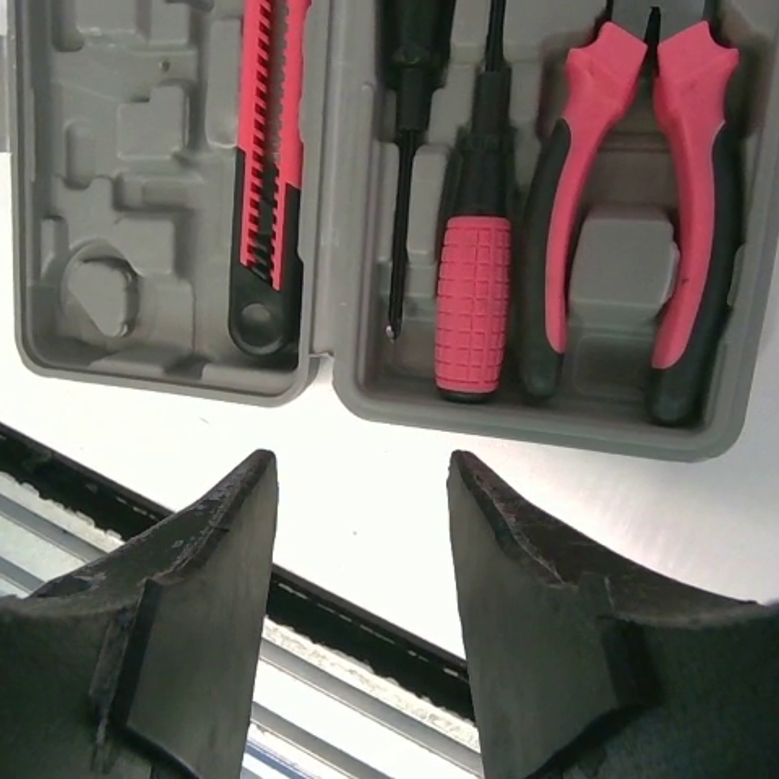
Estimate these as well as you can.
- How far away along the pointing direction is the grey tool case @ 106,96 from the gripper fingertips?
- 5.9in
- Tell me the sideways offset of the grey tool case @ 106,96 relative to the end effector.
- left: 3.7in
